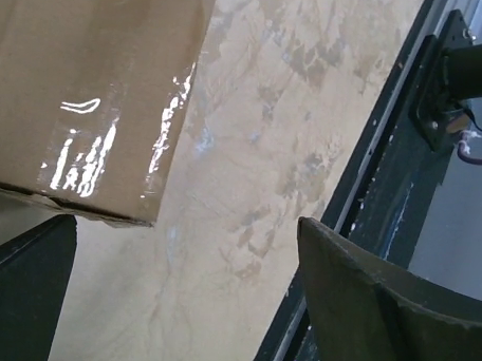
Choose left or right: where is the box at (75, 58) relative to the gripper in the picture?
[A] left
[B] right
A

Keeping the metal rail at (412, 111) where it is, which way must the box at (75, 58) be moved to reach it, right or left?
[A] left
[B] right
B

Look at the box at (75, 58). Is the metal rail at (412, 111) farther from the camera than that, or closer?
[A] closer
[B] farther
B

